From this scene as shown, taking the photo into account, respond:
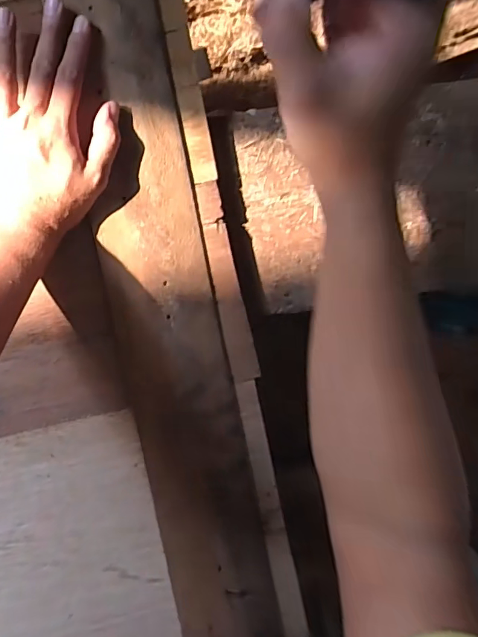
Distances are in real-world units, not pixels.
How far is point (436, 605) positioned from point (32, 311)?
343mm

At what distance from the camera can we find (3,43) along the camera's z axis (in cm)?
31.1

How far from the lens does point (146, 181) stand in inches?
15.06

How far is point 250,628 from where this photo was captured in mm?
527

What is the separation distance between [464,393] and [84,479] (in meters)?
1.297

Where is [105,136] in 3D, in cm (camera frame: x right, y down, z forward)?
(-10.8, -14.8, 34.4)

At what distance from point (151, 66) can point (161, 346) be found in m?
0.247

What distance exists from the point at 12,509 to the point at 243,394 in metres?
0.243

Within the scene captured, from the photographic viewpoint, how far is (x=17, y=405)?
0.425m

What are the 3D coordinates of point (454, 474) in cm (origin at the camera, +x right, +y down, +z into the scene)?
(13.0, 9.1, 35.9)

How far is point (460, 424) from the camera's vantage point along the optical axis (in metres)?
1.590

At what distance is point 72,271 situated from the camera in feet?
1.286

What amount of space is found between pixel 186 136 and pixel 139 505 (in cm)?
35.0

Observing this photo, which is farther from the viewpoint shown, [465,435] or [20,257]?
[465,435]

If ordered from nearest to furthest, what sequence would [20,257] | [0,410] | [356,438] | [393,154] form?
1. [393,154]
2. [20,257]
3. [356,438]
4. [0,410]

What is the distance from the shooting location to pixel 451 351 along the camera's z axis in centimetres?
143.0

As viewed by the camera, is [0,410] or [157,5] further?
[0,410]

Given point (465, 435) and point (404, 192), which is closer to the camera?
point (404, 192)

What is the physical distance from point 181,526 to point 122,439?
0.095 metres

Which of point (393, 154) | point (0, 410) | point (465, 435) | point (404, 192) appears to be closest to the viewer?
point (393, 154)

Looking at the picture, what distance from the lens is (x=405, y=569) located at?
0.348 meters

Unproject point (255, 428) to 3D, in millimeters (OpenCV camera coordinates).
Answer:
(8, 96, 484)

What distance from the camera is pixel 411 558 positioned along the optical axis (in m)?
0.348
